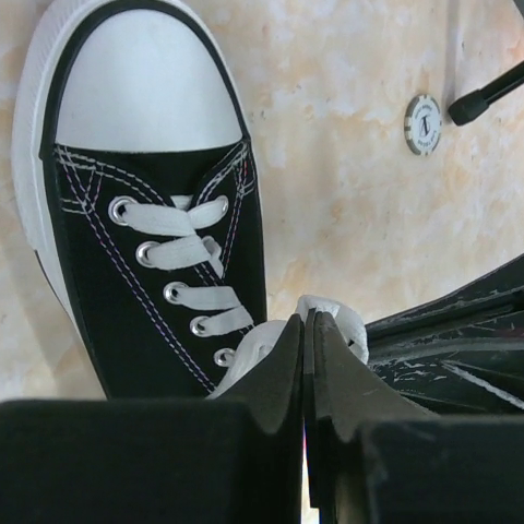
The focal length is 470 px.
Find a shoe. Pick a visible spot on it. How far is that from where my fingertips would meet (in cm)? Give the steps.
Where the fingertips would meet: at (312, 323), depth ≈ 14.9 cm
Shoe: at (135, 163), depth ≈ 14.9 cm
Forward = object depth − fingertip depth = 14.9 − 14.9 = 0.0 cm
Right of the fingertips ≈ -5.6 cm
Down from the fingertips ≈ -5.1 cm
Distance = √(forward² + right² + down²) = √(0.0² + (-5.6)² + (-5.1)²) = 7.6 cm
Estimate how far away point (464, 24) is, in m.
0.338
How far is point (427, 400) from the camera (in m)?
0.171
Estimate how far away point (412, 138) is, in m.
0.311
